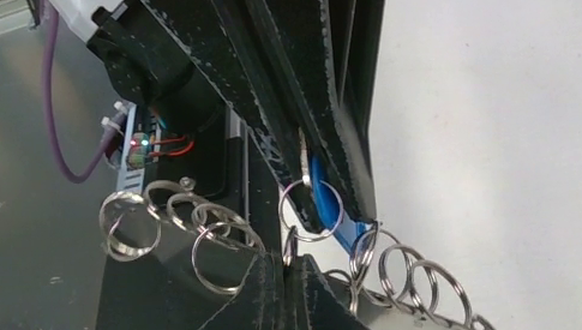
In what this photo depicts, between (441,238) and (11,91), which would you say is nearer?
(441,238)

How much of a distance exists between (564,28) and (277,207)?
289 mm

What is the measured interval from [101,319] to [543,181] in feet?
1.191

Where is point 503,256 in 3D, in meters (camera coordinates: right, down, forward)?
(0.147, 0.063, 0.354)

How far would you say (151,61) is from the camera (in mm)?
428

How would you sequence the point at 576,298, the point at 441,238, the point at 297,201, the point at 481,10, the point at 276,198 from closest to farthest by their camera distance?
the point at 297,201
the point at 576,298
the point at 441,238
the point at 276,198
the point at 481,10

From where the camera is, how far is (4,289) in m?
0.473

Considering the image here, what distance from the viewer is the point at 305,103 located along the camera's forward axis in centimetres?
13.5

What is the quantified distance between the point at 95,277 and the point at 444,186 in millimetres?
307

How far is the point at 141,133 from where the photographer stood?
0.519 meters

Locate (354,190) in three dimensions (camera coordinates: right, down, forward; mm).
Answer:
(18, 7, 146)

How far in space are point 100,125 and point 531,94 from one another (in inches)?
16.74

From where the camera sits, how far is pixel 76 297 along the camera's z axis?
0.444 m

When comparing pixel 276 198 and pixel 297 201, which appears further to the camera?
pixel 276 198

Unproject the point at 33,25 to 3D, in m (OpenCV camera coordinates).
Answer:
(-0.351, -0.188, 0.717)

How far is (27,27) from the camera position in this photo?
721mm

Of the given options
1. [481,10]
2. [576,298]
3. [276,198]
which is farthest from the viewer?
[481,10]

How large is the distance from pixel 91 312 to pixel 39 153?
8.70 inches

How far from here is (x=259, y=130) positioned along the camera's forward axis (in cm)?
14.1

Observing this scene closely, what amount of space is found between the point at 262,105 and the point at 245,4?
25mm

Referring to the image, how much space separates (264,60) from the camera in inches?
5.23

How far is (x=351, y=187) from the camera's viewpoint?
0.479 ft

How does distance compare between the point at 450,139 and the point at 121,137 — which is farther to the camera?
the point at 121,137
